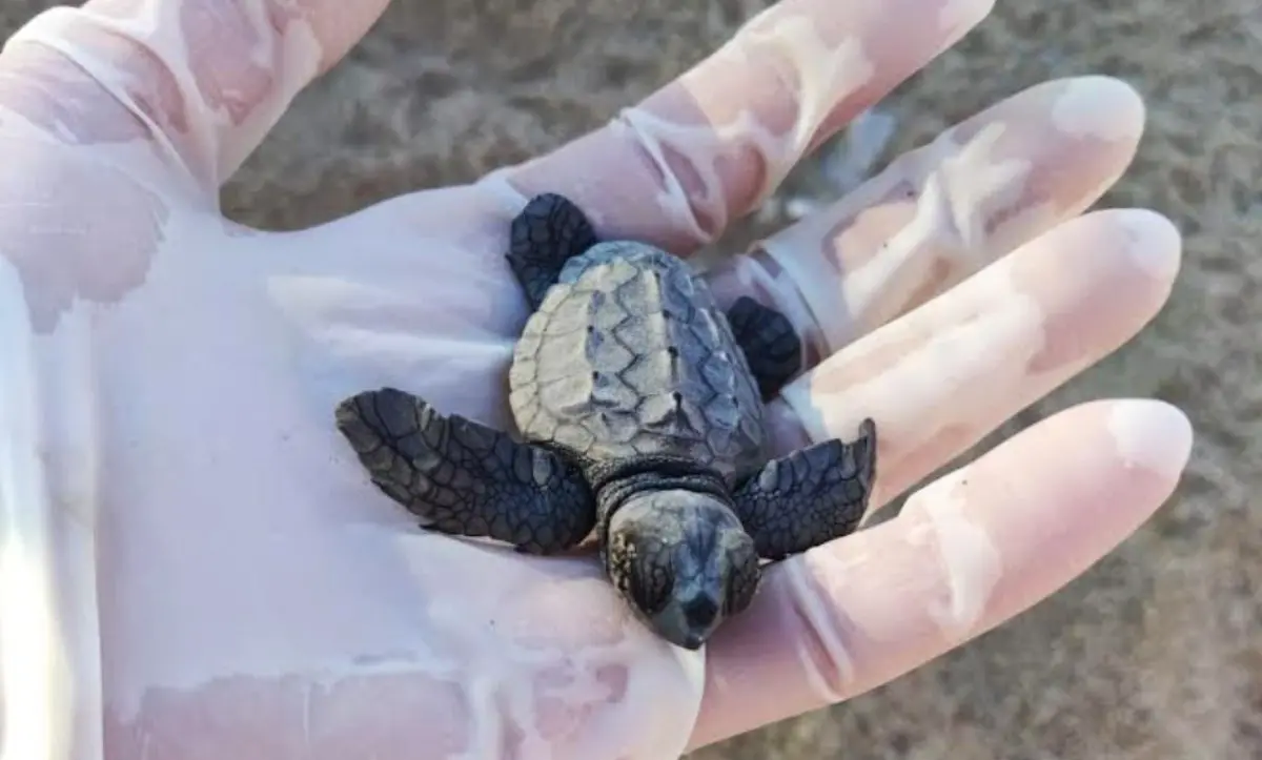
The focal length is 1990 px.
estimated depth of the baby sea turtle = 23.2cm
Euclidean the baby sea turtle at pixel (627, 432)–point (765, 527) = 2.0cm
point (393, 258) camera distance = 24.7cm
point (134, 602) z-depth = 20.7cm
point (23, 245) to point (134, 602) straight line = 4.1cm
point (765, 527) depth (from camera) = 23.4cm
